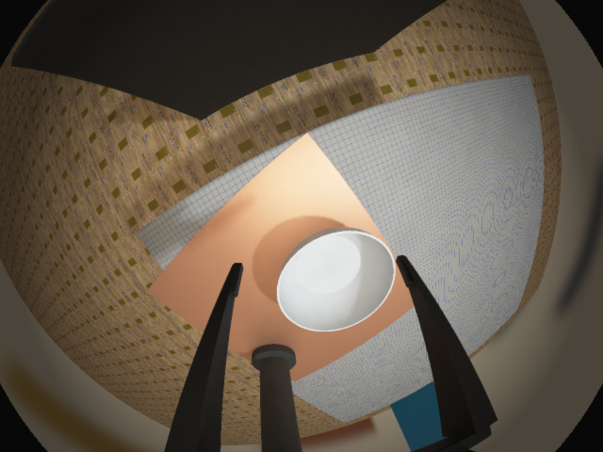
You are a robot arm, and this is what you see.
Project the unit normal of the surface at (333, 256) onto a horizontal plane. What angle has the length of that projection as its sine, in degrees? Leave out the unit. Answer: 0
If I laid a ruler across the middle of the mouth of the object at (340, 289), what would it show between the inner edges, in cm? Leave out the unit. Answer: 15.1
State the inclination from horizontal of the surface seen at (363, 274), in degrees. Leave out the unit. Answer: 48
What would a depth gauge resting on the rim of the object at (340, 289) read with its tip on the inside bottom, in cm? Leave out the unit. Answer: 5.6
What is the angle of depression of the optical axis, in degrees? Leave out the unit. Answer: 68
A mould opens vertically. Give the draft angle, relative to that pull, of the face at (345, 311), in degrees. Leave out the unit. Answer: 23
